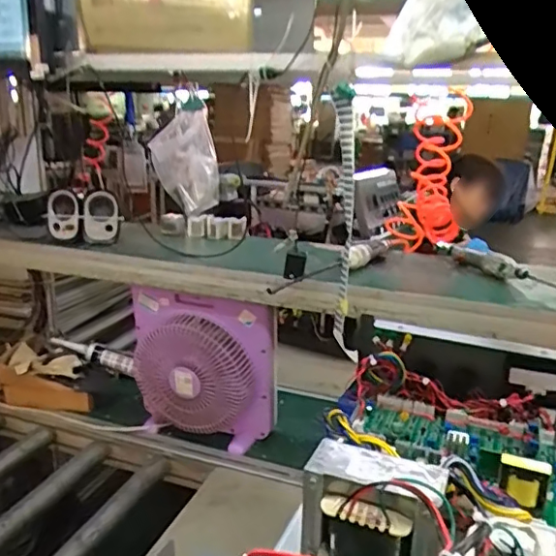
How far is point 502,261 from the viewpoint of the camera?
104.5cm

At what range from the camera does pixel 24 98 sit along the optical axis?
4.193ft

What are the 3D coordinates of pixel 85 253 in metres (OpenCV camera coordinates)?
(-0.403, -0.052, 1.174)

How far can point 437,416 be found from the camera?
2.354 feet

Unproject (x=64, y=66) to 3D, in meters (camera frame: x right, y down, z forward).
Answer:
(-0.398, -0.395, 1.045)

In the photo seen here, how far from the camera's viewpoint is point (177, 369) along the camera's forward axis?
114.7cm

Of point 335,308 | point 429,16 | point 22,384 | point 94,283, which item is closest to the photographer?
point 429,16

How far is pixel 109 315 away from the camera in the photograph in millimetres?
2061

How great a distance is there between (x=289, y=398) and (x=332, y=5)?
94.8cm

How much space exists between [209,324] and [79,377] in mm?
397

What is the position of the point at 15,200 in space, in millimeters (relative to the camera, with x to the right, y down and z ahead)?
(-634, -186, 1356)

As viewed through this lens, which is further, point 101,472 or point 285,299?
point 101,472

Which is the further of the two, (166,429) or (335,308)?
(166,429)

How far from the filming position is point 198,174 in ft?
4.57

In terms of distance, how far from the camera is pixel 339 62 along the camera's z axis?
0.86 m

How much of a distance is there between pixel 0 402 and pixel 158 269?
0.58 metres

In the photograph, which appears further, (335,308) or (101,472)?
(101,472)

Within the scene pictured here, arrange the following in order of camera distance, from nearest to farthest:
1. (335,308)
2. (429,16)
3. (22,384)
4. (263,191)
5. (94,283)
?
(429,16), (335,308), (22,384), (263,191), (94,283)

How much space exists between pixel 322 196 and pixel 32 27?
2.865 ft

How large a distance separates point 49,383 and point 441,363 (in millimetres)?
942

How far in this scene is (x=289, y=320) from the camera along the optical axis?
1.80 m

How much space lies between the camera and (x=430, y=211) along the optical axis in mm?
1338

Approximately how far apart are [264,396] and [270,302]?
240 mm
